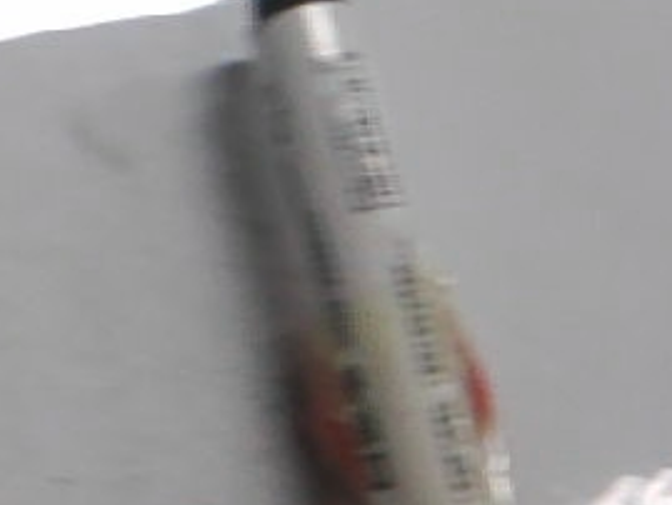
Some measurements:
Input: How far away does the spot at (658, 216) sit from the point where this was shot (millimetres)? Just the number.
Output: 224
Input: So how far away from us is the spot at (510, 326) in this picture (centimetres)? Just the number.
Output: 20.6
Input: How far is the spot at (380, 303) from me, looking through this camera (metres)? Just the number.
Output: 0.168
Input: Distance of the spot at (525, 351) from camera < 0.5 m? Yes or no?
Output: Yes.
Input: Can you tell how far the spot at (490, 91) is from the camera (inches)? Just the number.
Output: 8.4
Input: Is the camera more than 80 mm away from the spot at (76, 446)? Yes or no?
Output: Yes.
